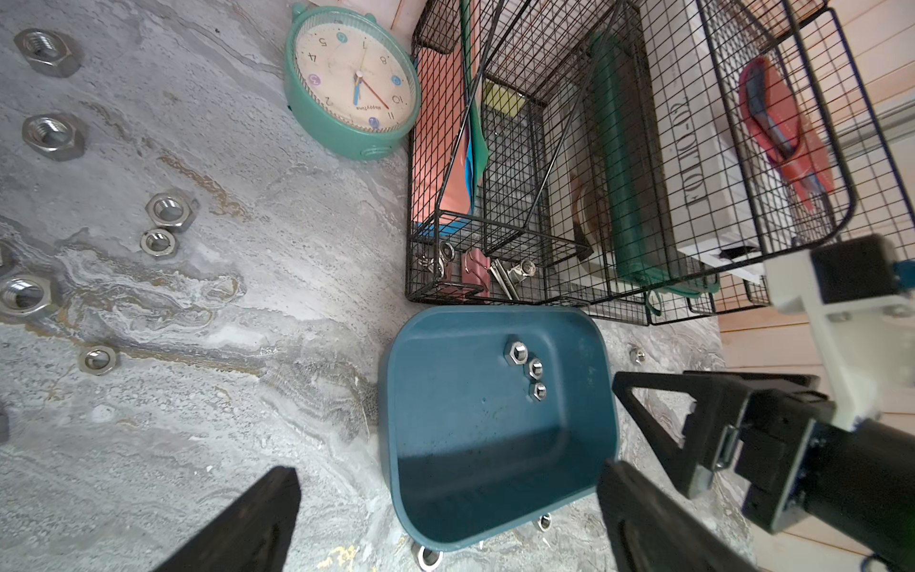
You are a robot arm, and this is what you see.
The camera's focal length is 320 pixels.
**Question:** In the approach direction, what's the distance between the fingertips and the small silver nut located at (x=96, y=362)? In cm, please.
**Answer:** About 10.0 cm, forward only.

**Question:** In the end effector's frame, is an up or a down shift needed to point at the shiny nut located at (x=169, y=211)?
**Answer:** In the gripper's frame, pointing straight at the shiny nut located at (x=169, y=211) requires the gripper to move up.

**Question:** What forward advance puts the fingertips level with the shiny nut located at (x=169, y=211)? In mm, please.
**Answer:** 173 mm in the pointing direction.

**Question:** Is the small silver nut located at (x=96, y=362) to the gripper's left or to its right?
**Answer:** I'd say left.

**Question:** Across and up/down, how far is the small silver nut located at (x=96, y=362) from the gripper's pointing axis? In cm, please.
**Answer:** Move 22.3 cm to the left and 4.0 cm down.

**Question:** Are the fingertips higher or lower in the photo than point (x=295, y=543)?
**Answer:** In the photo, the fingertips appear higher than point (x=295, y=543).

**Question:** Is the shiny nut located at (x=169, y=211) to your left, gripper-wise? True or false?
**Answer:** true

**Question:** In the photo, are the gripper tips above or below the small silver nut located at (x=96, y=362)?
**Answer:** The gripper tips appear below the small silver nut located at (x=96, y=362) in the photo.

